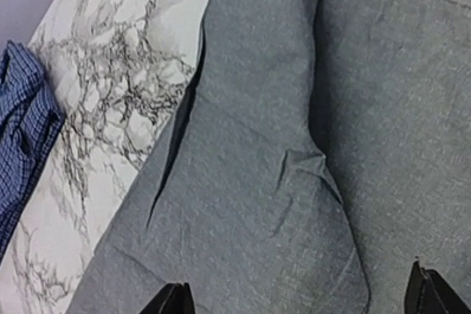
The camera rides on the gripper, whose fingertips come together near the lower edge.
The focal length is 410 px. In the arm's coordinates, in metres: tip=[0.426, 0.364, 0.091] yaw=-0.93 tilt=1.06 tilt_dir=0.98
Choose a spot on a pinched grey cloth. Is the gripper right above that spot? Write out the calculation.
Pinched grey cloth: pixel (436, 76)
Spot straight below the gripper: (381, 300)
Offset right in the image ≈ 0.037 m
Offset up in the image ≈ 0.092 m
Image right, in the arm's axes = (cos(yaw), sin(yaw)) = (cos(-0.93), sin(-0.93)) = (0.598, -0.802)
Image up, in the arm's axes = (-sin(yaw), cos(yaw)) = (0.802, 0.598)
Move = offset right × image right + offset up × image up = 0.037 × (0.598, -0.802) + 0.092 × (0.802, 0.598) = (0.096, 0.025) m
Goal = tip + move = (0.426, 0.364) + (0.096, 0.025) = (0.522, 0.389) m
Length of the move = √(0.096² + 0.025²) = 0.099 m
Lined up (within 0.02 m)? 0.099 ≥ 0.02, so no
